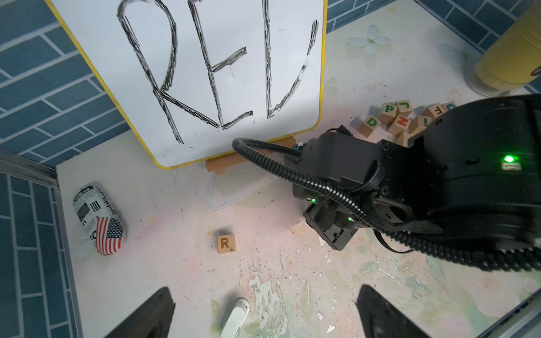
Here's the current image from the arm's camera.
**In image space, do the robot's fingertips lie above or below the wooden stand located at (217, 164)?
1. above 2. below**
2

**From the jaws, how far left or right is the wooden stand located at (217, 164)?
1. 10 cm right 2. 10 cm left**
2

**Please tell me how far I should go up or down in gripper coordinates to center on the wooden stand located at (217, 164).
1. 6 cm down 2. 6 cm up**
1

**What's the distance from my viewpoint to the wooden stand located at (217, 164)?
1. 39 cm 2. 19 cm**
1

